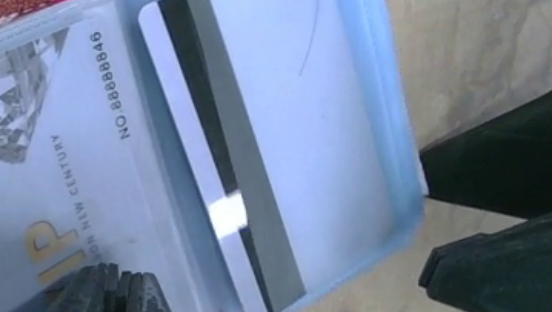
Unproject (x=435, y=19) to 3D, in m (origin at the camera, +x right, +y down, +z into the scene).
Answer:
(0.050, -0.044, 0.228)

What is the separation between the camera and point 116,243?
147 mm

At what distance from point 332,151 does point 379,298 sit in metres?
0.071

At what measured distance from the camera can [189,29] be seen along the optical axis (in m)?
0.149

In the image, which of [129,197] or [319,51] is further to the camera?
[319,51]

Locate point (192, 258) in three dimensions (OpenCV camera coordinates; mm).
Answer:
(-21, 25, 160)

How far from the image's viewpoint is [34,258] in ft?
0.440

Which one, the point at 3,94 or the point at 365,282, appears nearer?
the point at 3,94

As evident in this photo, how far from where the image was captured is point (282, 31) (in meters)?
0.165

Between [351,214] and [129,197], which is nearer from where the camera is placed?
[129,197]

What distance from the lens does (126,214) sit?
0.484 feet

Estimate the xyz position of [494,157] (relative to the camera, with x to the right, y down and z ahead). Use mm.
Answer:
(66, 1, 218)

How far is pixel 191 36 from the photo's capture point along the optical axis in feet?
0.490

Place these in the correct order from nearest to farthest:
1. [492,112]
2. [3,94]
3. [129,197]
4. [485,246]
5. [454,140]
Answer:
1. [3,94]
2. [129,197]
3. [485,246]
4. [454,140]
5. [492,112]

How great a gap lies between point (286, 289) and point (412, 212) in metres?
0.049

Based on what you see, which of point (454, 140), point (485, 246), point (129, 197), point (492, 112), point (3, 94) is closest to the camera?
point (3, 94)

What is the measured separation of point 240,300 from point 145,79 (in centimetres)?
6.1

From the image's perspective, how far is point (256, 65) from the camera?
161mm

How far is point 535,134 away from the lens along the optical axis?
0.214 m

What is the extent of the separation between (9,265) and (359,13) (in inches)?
4.32

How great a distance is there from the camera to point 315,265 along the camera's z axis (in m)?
0.181

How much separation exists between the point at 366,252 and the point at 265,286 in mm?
36

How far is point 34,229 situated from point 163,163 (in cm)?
3.4
